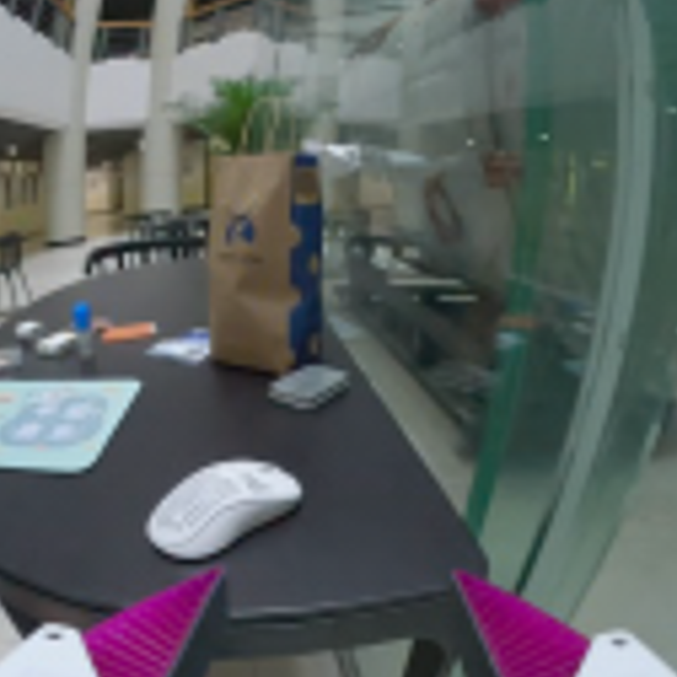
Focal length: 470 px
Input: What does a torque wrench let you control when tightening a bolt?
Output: How much turning force is applied
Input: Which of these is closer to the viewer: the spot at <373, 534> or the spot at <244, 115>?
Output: The spot at <373, 534> is closer.
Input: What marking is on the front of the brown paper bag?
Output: A dark blue logo
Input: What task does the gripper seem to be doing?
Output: It seems to be approaching the white computer mouse on the table, perhaps to pick it up.
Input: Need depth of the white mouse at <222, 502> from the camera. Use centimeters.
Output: Depth: 30.8 centimeters.
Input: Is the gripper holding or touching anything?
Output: No, the gripper is open and isn't holding or touching anything.
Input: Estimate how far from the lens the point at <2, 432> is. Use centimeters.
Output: 42.8 centimeters from the camera.
